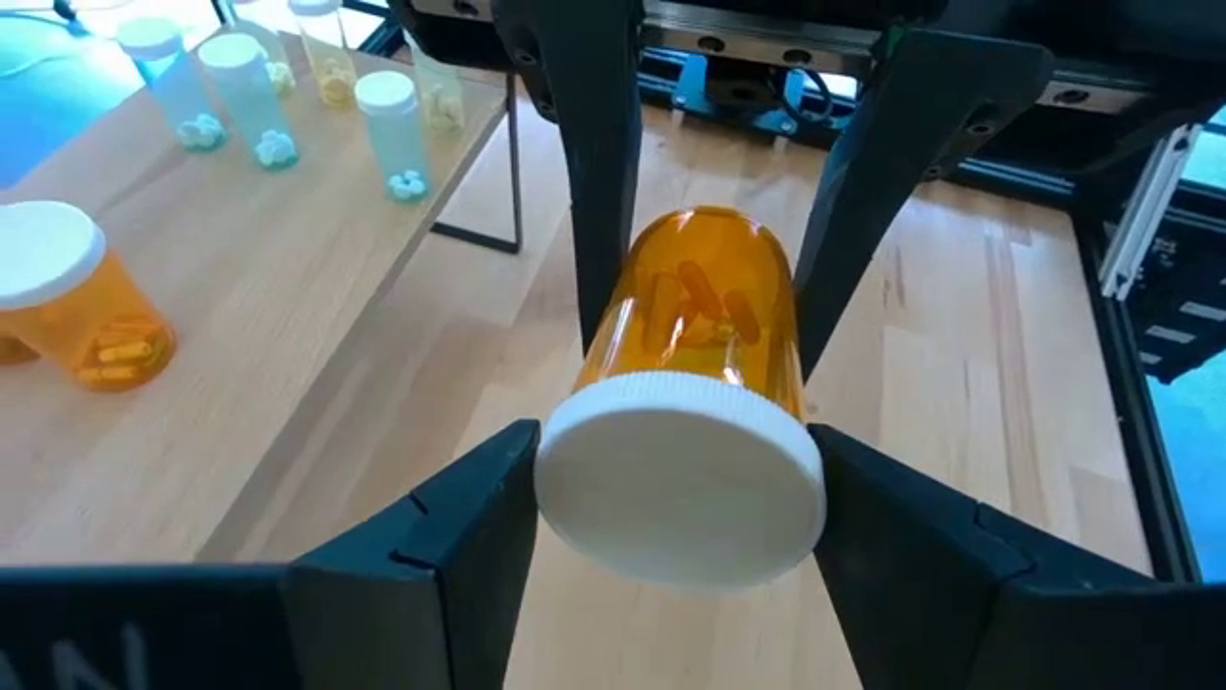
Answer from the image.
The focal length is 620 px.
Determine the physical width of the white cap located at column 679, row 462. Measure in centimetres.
~4.3 centimetres.

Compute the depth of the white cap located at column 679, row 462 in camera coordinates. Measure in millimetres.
~92 millimetres.

